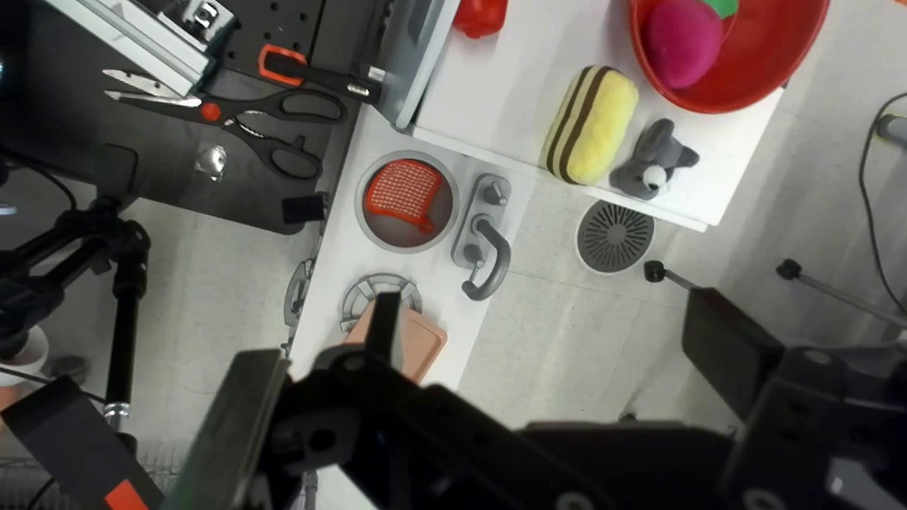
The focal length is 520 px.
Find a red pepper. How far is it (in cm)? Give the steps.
Pixel: (483, 23)
Opposite edges: (454, 19), (504, 19)
Apparent size = 504 − 454 = 50 px
Real size ≈ 3.5 cm
Distance from the camera = focal length × real size ÷ apparent size = 520 × 3.5 ÷ 50 = 36.4 cm
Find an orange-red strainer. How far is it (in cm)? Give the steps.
Pixel: (404, 186)
Opposite edges: (373, 178), (431, 200)
Apparent size = √((431 − 373)² + (200 − 178)²) = 62 px
Real size ≈ 10.2 cm
Distance from the camera = focal length × real size ÷ apparent size = 520 × 10.2 ÷ 62 = 85.5 cm
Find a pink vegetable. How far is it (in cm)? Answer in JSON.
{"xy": [684, 36], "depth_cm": 37.5}
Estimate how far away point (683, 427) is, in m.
0.097
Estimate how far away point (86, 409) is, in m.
0.269
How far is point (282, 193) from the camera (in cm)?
51.4
